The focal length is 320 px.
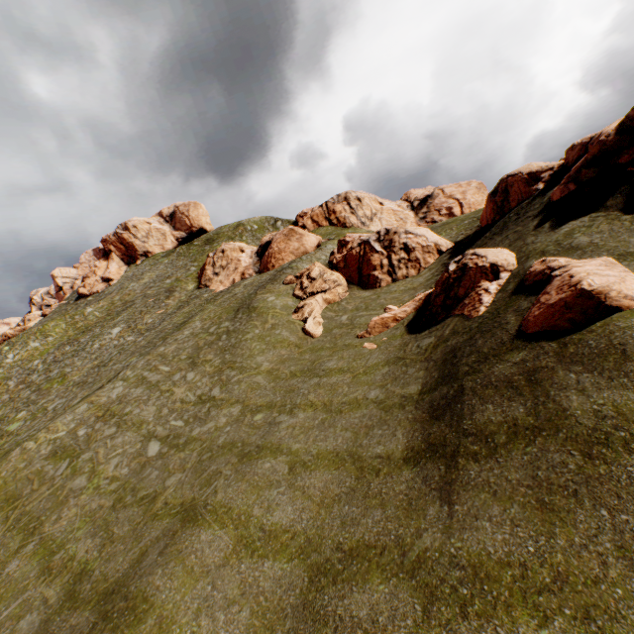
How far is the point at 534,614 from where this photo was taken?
5480 mm

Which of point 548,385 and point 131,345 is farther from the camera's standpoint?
point 131,345

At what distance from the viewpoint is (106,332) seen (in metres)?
44.9

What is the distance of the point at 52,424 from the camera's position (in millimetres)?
22891

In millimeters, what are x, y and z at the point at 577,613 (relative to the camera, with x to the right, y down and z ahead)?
(4294, 4899, 5234)

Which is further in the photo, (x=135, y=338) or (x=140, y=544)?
(x=135, y=338)

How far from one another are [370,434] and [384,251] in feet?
75.5

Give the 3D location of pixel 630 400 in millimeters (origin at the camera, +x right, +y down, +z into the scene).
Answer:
(7113, 1899, 7191)

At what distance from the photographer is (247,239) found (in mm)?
67750

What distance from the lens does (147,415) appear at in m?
21.3

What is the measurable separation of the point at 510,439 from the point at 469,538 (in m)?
2.66

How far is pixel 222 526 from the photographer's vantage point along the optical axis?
10.7 metres

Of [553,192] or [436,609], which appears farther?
[553,192]

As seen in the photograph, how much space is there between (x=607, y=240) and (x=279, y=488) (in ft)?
51.0

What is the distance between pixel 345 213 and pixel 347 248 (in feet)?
90.5

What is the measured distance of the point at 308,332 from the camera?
25.1 metres

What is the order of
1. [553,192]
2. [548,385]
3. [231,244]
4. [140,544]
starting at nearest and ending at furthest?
[548,385] → [140,544] → [553,192] → [231,244]

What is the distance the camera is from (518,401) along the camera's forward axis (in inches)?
348

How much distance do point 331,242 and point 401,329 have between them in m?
31.2

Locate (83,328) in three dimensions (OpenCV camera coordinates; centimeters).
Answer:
(-3723, 182, 5059)

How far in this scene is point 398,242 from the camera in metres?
31.4

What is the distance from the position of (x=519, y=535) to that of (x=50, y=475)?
23.8 metres

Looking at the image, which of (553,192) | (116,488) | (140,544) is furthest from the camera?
(553,192)
